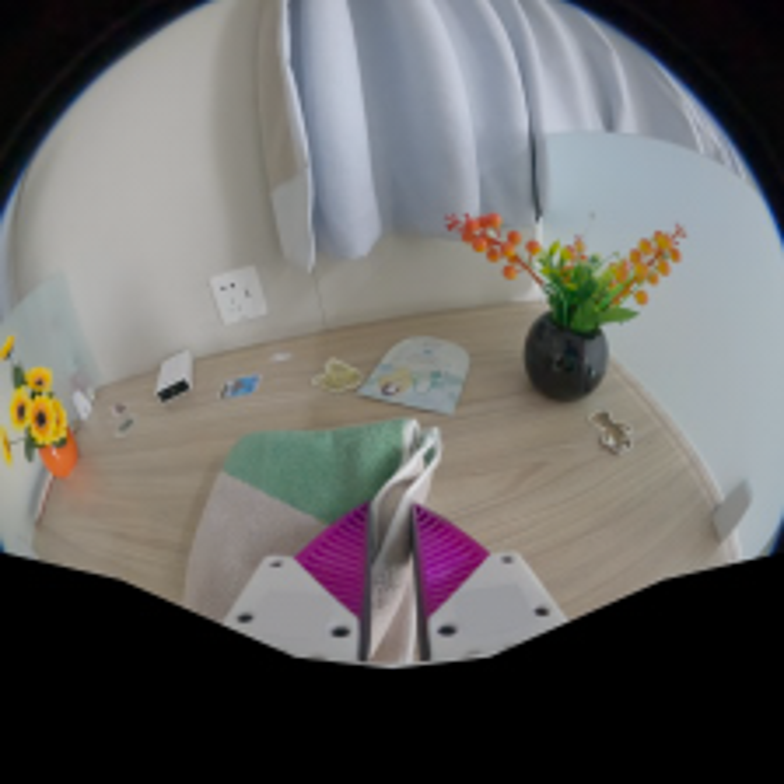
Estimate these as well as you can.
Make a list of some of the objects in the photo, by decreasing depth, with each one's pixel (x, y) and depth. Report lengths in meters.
- white wall socket: [239, 295], 0.440 m
- blue card: [243, 386], 0.399 m
- illustrated paper fan: [425, 372], 0.377 m
- black vase: [565, 365], 0.281 m
- orange berry flower bouquet: [565, 358], 0.279 m
- silver metal trinket: [614, 435], 0.263 m

